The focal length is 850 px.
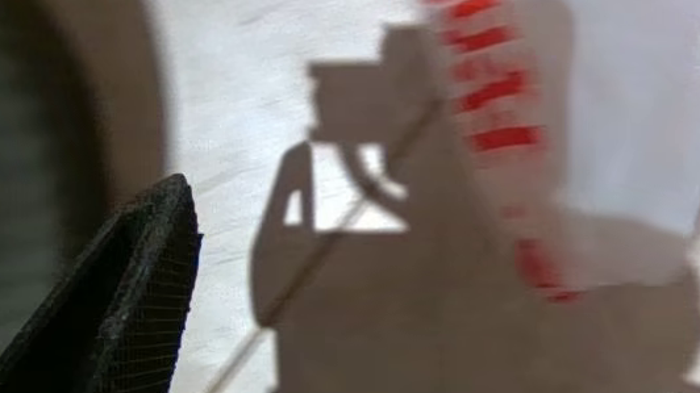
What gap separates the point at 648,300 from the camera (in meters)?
0.256

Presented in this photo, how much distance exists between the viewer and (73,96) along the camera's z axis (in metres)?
0.274

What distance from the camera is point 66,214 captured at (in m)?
0.245

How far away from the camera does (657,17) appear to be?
0.561 feet

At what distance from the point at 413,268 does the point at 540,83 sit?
0.286 feet

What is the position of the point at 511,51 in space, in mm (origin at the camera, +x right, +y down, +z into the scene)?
(39, -35, 203)

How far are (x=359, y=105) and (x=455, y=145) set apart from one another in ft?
0.105

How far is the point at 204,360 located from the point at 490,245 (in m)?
0.097

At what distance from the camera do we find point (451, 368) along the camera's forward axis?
26.4cm

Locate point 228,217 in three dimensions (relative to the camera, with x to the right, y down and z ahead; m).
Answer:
(-0.037, 0.007, 0.269)

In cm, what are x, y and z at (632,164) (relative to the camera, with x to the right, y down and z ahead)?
(6.2, -0.7, 18.3)

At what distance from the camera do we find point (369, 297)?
0.874 feet

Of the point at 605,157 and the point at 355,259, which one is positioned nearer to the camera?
the point at 605,157

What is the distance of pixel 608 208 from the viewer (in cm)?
19.0

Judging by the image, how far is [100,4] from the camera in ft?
0.894

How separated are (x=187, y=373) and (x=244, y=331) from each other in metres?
0.023

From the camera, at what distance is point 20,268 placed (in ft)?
0.673

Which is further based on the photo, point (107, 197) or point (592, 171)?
point (107, 197)

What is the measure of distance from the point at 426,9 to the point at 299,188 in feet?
0.222

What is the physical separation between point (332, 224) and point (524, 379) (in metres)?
0.078
